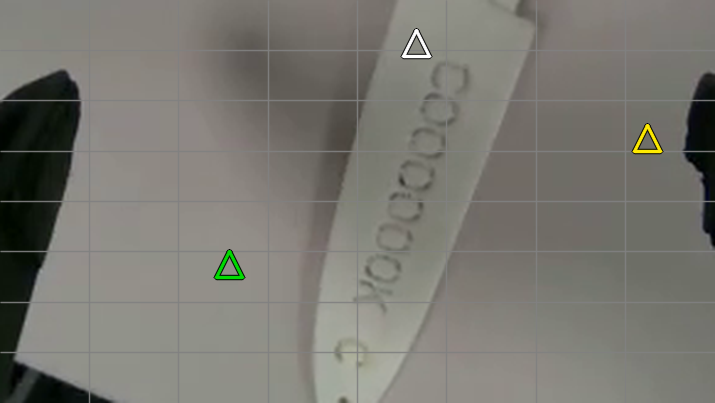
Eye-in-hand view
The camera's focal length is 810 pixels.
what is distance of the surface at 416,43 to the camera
14.6 centimetres
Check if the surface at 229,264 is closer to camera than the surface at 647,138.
no
